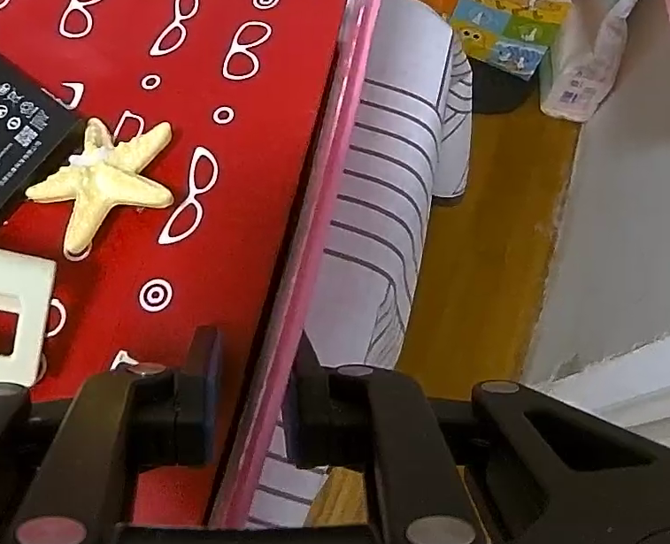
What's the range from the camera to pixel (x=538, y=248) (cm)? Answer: 106.4
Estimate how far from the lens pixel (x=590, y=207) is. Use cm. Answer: 97.5
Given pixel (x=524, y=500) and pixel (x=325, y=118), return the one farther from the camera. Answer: pixel (x=325, y=118)
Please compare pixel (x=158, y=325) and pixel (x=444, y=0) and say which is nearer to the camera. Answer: pixel (x=158, y=325)
